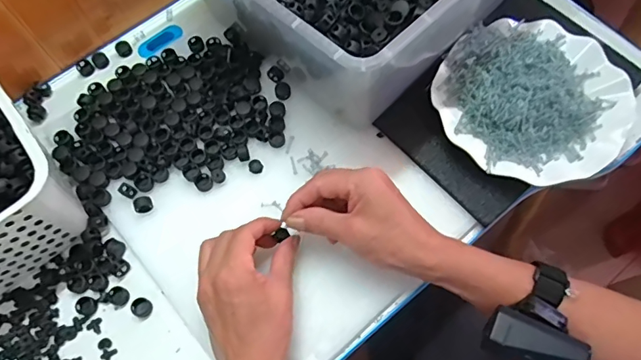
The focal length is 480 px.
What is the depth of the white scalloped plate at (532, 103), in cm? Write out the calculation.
Endpoints: (430, 99), (636, 99)
True size ≈ 20.2 cm
Size in the image = 636 − 430 = 206 px
Distance = focal length × true size ÷ size in the image = 480 × 20.2 ÷ 206 = 47.1 cm
